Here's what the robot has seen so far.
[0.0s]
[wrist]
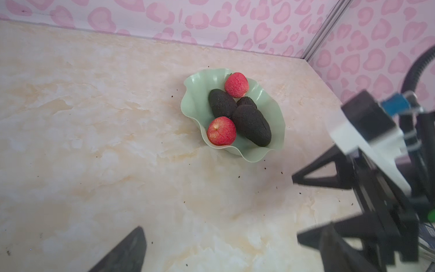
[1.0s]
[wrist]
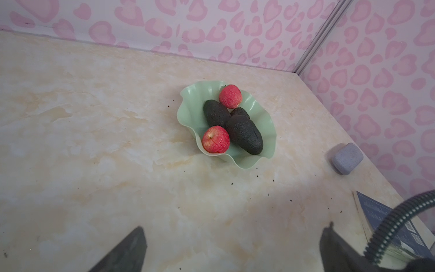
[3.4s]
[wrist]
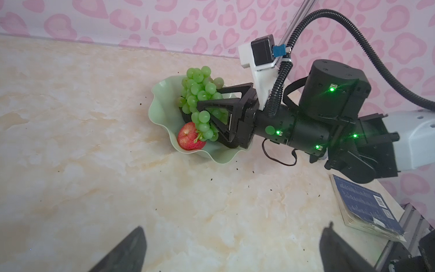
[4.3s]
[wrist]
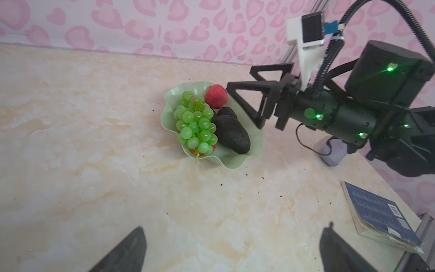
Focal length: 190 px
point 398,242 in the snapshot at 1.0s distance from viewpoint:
0.423 m
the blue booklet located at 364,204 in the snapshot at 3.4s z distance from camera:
0.493 m
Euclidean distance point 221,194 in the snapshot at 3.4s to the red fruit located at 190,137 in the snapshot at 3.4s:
0.118 m
